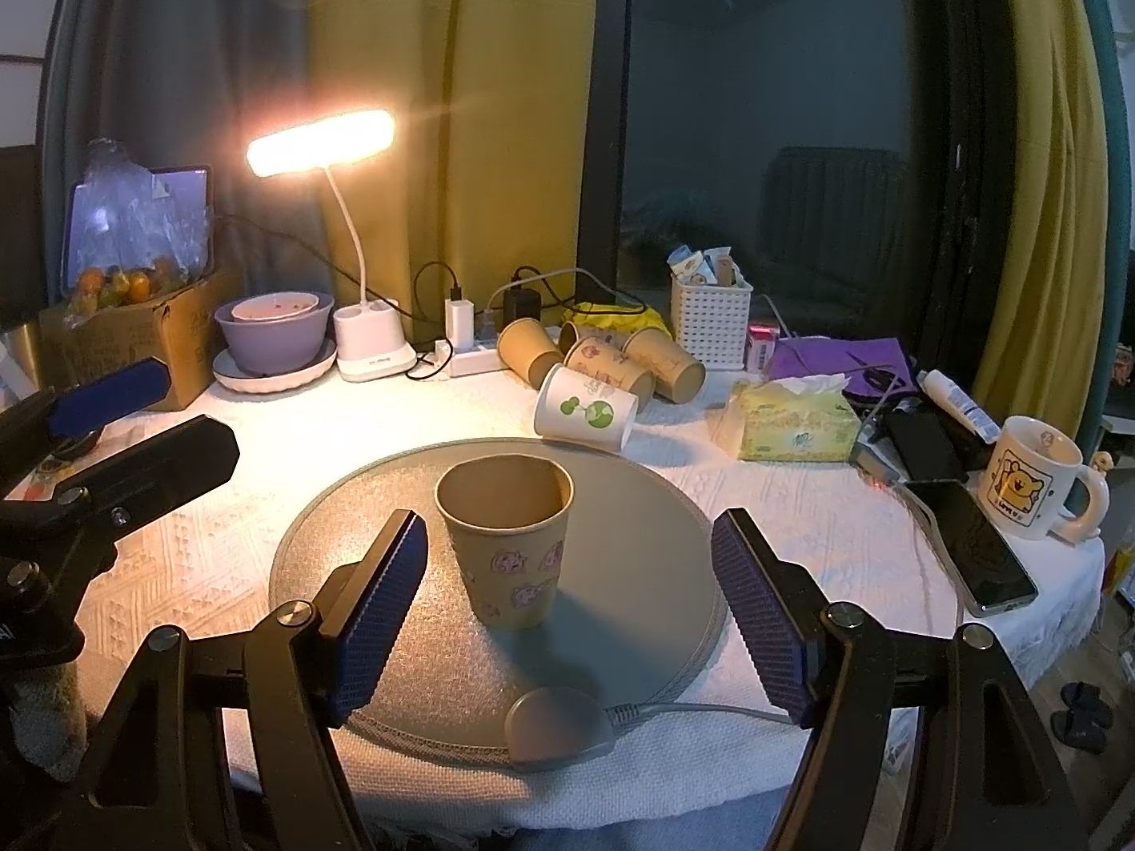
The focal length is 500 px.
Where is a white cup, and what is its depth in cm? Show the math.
Position in the image: (577, 407)
Edges: (539, 396), (630, 428)
Apparent size = sqrt((630 - 539)^2 + (428 - 396)^2) = 96 px
Real size: about 8.6 cm
Depth = focal length * real size / apparent size = 500 * 8.6 / 96 = 44.8 cm
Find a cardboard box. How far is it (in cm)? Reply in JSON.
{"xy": [173, 327], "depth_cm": 42.3}
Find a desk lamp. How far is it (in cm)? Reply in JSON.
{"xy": [373, 346], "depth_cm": 60.9}
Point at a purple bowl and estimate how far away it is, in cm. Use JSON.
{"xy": [262, 346], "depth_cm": 50.1}
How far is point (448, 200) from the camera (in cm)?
59.2
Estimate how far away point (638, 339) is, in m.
0.567
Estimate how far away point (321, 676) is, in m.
0.062
